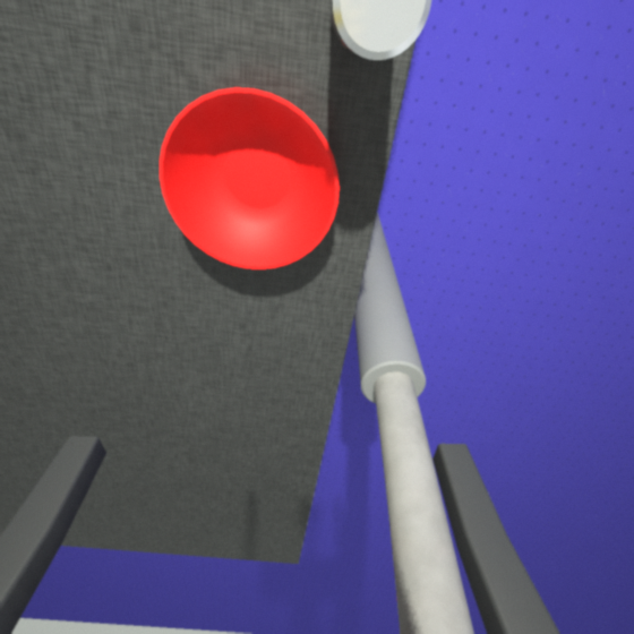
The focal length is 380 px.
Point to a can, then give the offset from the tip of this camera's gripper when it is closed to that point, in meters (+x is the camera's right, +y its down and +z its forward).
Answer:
(378, 25), offset (0.049, -0.202, 0.083)

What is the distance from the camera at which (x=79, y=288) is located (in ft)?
1.554

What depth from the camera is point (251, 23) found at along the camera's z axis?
1.037 feet

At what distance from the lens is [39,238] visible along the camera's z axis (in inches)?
17.13

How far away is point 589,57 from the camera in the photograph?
0.865 meters

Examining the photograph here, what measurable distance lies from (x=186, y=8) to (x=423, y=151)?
2.621 ft

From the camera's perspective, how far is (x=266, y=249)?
40.3 centimetres

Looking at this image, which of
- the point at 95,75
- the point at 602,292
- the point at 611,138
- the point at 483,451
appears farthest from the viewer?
the point at 483,451

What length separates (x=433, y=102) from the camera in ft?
3.035

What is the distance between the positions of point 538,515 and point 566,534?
308 millimetres

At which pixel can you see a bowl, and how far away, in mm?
(249,178), 386 mm

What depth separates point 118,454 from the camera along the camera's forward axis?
67.9 cm

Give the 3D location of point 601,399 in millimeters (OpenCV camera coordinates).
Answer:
(1126, 325, 1516)

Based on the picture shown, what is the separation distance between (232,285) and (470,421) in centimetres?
145.1

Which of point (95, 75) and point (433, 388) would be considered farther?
point (433, 388)

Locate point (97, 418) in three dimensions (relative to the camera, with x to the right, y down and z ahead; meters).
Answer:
(-0.355, 0.164, 0.621)

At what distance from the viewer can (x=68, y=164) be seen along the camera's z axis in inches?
15.21

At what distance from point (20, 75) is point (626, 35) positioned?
1141 mm

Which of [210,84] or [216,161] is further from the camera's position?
[216,161]
